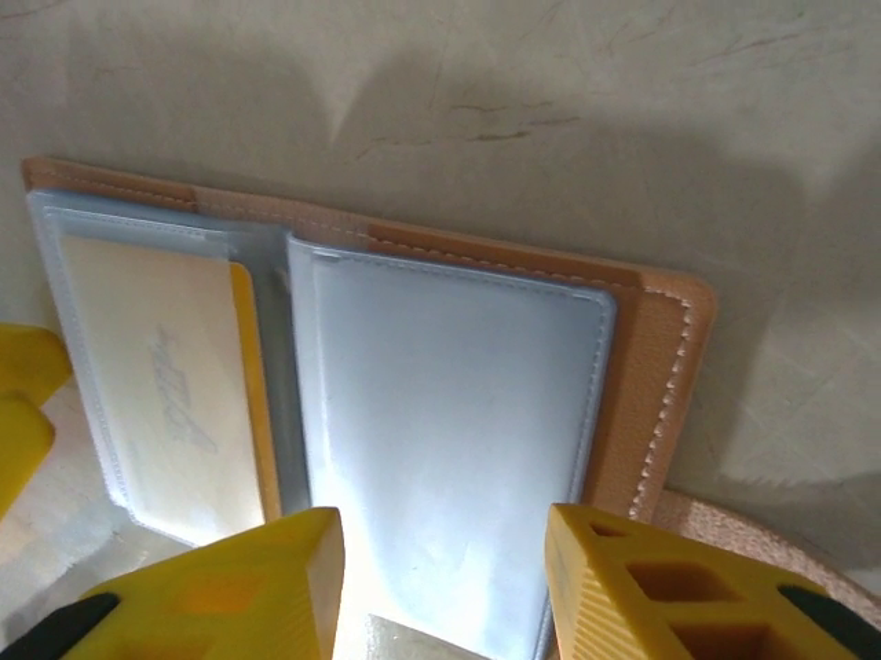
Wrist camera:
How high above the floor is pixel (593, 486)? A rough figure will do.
0cm
